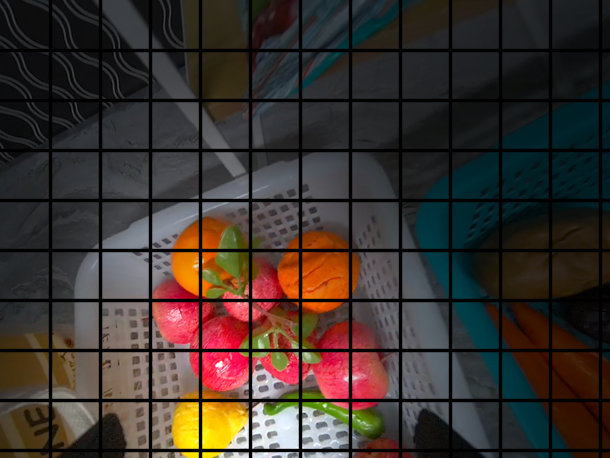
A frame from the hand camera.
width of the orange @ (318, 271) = 6.5 cm
